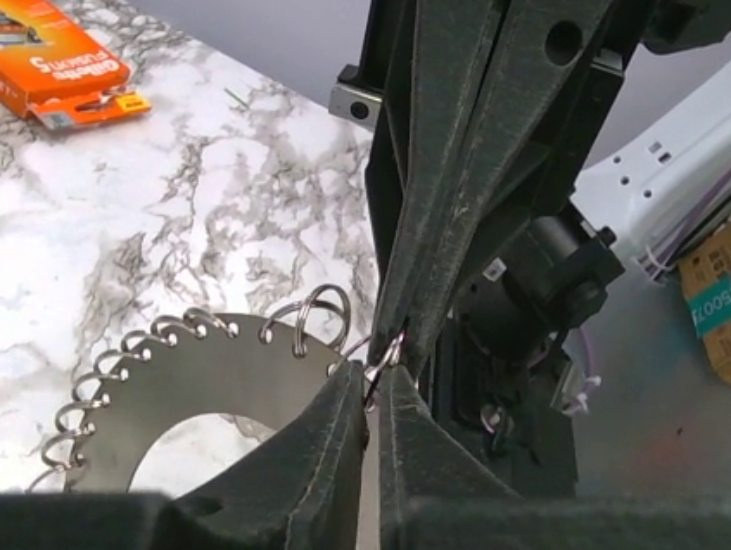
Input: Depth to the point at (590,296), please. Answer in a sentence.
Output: Measured from the camera, the point at (590,296) is 47.2 cm away.
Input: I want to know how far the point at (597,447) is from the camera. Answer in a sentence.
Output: As far as I can tell, the point at (597,447) is 55.3 cm from the camera.
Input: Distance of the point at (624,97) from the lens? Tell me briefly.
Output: The camera depth at the point at (624,97) is 74.3 cm.
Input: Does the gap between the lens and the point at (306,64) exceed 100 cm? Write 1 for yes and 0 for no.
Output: 0
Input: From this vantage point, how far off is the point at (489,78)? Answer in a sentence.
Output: In camera coordinates, the point at (489,78) has a depth of 15.1 cm.
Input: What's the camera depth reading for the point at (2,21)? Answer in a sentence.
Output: The estimated depth of the point at (2,21) from the camera is 53.5 cm.
